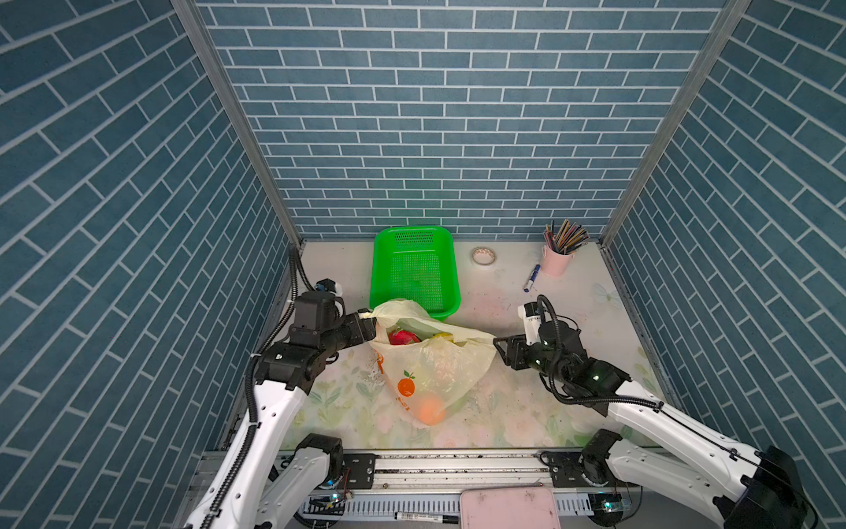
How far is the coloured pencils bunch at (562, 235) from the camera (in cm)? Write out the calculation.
Edges: (549, 248), (575, 222)
True size ≈ 11.9 cm
Size in pixels = √((575 - 549)² + (248 - 222)²) = 37 px
Focal length ≈ 320 px
Distance from the camera = focal length × true size / size in pixels = 320 × 11.9 / 37 = 102.9 cm
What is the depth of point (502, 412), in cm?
84.6
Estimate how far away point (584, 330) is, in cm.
101.0
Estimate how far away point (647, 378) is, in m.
0.906
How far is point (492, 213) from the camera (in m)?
1.175
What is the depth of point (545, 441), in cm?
79.8
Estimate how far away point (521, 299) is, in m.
1.080
